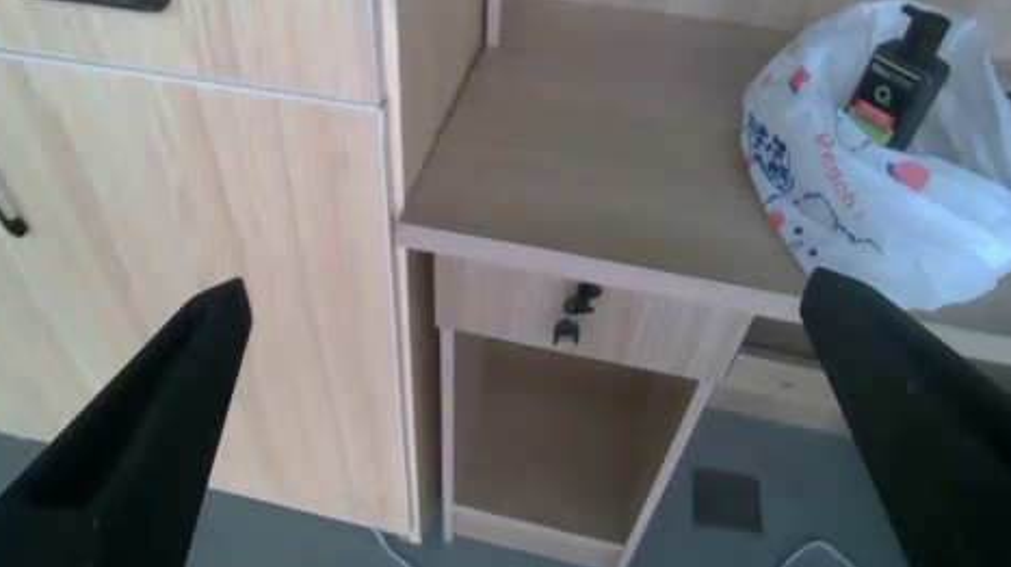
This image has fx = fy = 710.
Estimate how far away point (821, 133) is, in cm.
51.7
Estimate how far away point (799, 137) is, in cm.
53.6
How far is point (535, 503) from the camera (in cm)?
95.9
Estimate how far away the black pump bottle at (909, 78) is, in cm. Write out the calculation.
Physical size ≈ 6.0 cm
Edge pixels: (870, 57), (937, 94)
Apparent size = √((937 - 870)² + (94 - 57)²) = 77 px
Distance from the camera = focal length · physical size / apparent size = 710 · 6.0 / 77 = 55.3 cm
